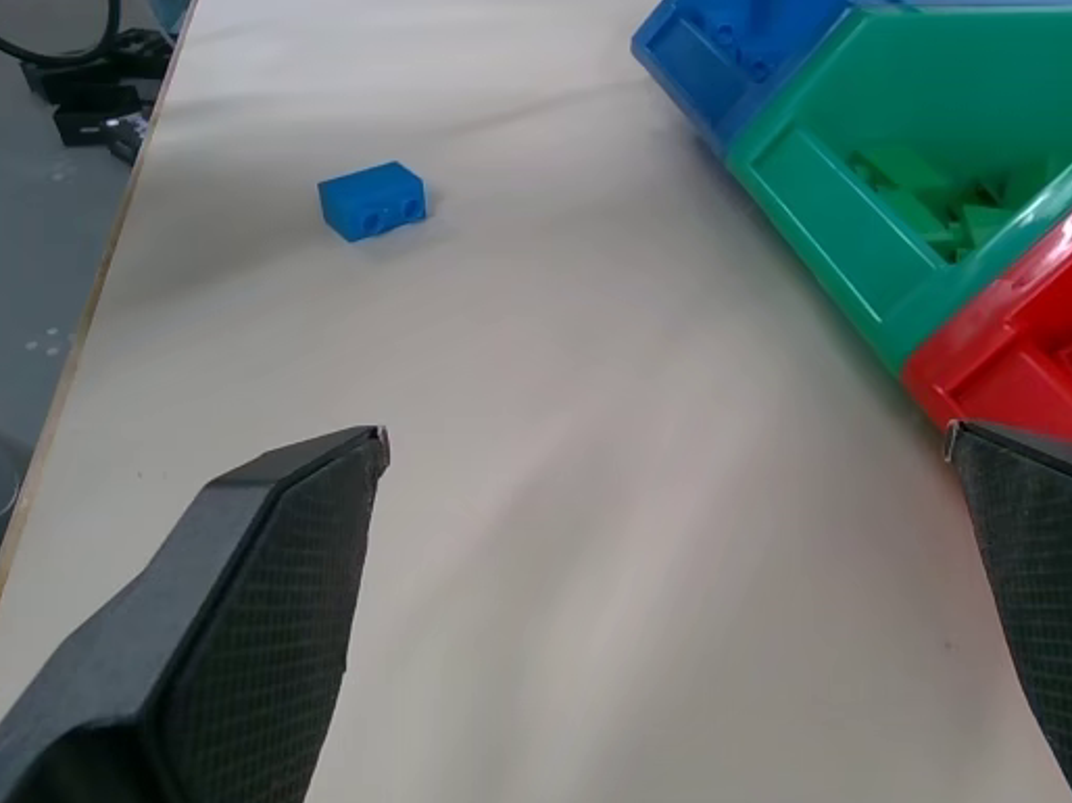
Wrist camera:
To get the blue block at [363, 205] out of the picture by the longest sideways route, do I slide it right or left?
Answer:
right
Which half of the photo would a careless crop have to discard to lose the blue block at [363, 205], left or right?
Answer:
left
